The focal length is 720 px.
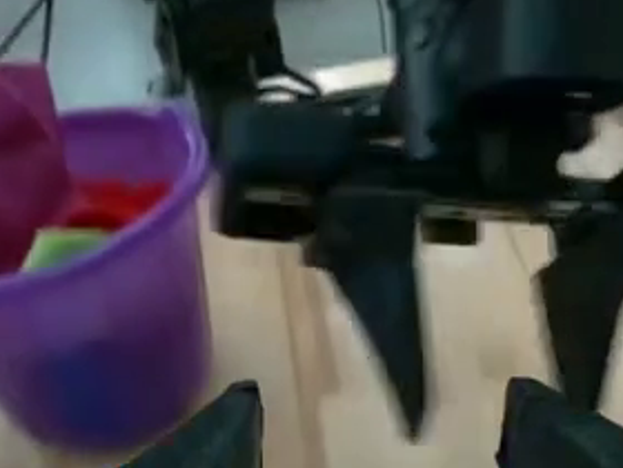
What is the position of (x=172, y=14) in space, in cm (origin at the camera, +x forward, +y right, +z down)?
(53.1, -10.0, -15.7)

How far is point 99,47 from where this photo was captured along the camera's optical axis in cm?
333.7

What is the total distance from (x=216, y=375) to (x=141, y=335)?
0.090m

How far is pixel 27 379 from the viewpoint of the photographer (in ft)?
1.039

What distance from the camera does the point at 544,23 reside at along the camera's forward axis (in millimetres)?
197

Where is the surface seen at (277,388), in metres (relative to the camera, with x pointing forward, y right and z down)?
(0.387, -0.019, 0.084)

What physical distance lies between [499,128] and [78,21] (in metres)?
3.793

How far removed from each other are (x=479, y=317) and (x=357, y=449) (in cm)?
11.4

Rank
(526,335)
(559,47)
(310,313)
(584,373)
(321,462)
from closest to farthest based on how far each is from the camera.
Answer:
(559,47)
(584,373)
(321,462)
(526,335)
(310,313)

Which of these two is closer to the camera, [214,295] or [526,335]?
[526,335]

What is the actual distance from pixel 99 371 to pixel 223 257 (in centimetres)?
18.5

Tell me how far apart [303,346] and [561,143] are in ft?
0.692

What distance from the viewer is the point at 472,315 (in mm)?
411

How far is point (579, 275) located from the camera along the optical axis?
9.59 inches

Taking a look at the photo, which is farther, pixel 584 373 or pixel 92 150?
pixel 92 150

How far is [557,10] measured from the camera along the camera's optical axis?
19.7cm

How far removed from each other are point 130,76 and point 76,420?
2.805 m

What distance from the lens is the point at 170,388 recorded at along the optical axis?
1.165ft

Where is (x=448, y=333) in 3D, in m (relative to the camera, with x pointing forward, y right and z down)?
(0.402, 0.077, 0.056)

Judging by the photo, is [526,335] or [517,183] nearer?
[517,183]

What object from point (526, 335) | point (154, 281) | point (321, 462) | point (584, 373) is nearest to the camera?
point (584, 373)

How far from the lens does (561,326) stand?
0.804ft

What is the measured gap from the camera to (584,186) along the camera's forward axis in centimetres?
25.5
